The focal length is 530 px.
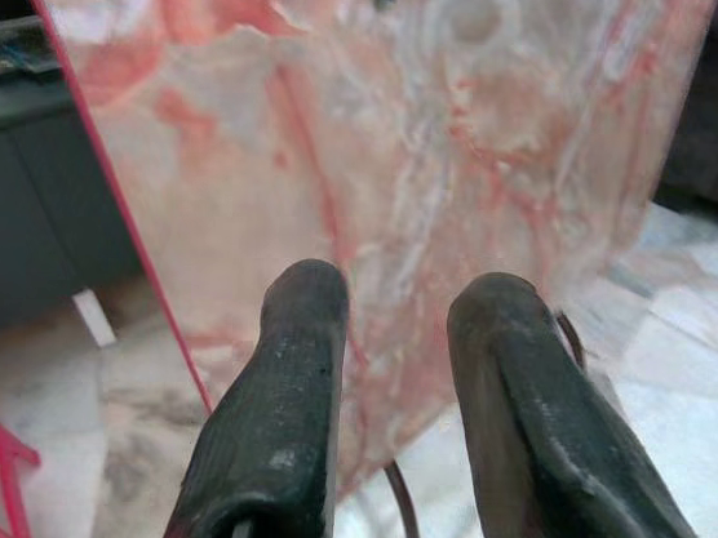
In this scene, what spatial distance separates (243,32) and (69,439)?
931mm

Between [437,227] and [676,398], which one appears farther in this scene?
[676,398]

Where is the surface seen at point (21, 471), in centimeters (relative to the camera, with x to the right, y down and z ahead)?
(-58.2, 35.0, 88.5)

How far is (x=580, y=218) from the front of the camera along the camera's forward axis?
746 mm

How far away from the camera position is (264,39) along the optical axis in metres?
0.300

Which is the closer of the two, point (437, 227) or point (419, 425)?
point (437, 227)

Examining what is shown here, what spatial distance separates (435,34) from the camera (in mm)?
391

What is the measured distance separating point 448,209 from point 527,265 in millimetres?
231

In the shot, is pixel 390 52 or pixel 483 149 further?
pixel 483 149

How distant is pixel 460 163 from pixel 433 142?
0.052 metres

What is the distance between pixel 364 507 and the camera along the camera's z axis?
0.843 metres

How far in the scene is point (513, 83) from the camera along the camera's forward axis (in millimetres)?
487

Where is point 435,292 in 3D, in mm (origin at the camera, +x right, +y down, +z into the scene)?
(81, 25, 554)

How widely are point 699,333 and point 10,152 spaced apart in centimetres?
134.1

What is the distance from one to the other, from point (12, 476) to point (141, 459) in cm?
19.2

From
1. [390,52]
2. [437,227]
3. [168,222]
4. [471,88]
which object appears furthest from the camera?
[437,227]

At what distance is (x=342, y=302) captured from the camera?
0.321ft

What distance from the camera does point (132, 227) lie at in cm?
29.8

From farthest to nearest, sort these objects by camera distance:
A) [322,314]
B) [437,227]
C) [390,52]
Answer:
1. [437,227]
2. [390,52]
3. [322,314]

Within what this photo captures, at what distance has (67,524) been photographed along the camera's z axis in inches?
32.89

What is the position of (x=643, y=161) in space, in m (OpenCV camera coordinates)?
(0.458, -0.172, 0.835)

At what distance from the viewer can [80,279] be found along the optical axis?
3.005 feet

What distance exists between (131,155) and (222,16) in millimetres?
89
